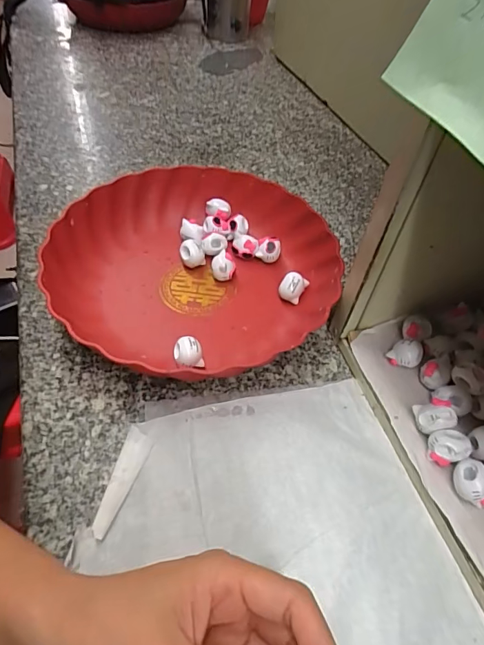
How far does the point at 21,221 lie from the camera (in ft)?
1.456

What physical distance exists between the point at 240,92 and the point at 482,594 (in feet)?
2.236

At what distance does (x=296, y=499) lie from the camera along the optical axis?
27.6cm

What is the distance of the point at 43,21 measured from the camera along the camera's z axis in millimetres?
921

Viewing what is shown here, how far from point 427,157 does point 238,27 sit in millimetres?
723

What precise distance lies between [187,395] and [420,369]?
178mm

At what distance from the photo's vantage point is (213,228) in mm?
419

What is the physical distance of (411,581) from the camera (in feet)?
0.820

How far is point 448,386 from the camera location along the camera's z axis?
0.298m

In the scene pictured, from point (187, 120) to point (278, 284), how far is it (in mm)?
342

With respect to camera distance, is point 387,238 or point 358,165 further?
point 358,165

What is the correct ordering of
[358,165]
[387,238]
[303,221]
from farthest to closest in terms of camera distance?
[358,165]
[303,221]
[387,238]

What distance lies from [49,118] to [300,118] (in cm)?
35.4

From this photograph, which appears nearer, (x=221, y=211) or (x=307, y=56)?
(x=221, y=211)

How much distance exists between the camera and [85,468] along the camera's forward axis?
0.283 metres

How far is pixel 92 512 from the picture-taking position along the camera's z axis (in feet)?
0.871

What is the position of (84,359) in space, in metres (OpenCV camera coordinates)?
(-0.125, 0.029, 0.338)

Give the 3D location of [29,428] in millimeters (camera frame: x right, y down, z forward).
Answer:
(-149, 75, 299)

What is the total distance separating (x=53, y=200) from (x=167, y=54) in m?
0.468

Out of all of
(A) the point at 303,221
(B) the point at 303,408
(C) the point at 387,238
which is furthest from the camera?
(A) the point at 303,221

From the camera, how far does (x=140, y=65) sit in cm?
72.5

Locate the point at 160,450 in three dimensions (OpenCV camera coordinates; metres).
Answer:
(-0.054, 0.086, 0.286)
